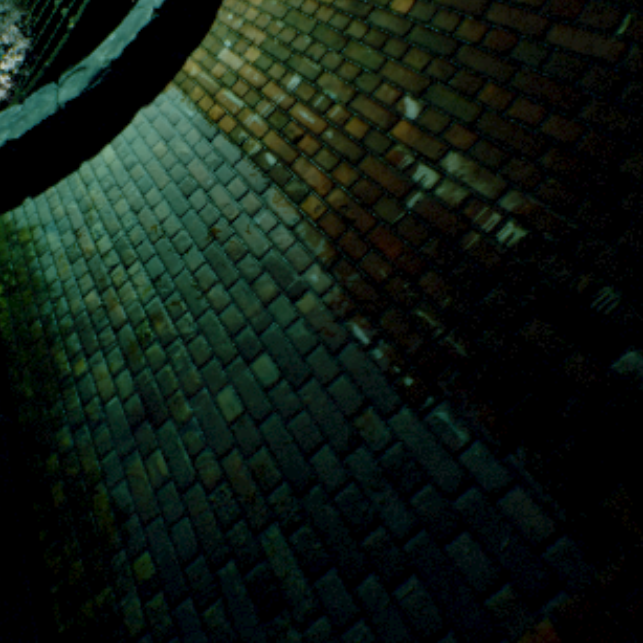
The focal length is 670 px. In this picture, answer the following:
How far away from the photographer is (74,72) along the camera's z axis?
4.09 metres

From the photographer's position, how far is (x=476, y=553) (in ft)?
6.25

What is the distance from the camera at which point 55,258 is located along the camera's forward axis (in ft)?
11.9

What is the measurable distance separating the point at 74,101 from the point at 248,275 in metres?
2.06

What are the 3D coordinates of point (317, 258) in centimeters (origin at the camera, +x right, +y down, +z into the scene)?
(-3, -25, 264)

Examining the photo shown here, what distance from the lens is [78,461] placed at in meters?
2.78

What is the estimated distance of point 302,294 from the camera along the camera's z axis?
8.52 feet

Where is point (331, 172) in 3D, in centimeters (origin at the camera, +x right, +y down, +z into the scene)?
(4, -63, 281)

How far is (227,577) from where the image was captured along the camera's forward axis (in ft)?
7.27

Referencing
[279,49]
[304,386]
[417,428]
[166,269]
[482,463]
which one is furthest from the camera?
[279,49]

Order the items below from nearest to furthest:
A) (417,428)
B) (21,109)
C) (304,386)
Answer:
(417,428), (304,386), (21,109)

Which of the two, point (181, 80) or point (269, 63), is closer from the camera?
point (269, 63)

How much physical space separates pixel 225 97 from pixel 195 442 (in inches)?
76.4

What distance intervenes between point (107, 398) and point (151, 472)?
478 millimetres

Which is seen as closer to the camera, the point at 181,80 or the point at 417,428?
the point at 417,428

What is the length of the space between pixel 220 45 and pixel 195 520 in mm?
2726

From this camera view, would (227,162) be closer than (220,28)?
Yes

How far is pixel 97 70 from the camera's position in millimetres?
3915

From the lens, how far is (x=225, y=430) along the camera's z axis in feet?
8.16

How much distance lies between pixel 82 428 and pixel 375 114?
6.04 ft

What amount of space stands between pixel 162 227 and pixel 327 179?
3.12ft

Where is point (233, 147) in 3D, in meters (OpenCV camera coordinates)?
(-0.44, -0.87, 3.26)

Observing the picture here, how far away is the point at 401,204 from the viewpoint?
2539 mm
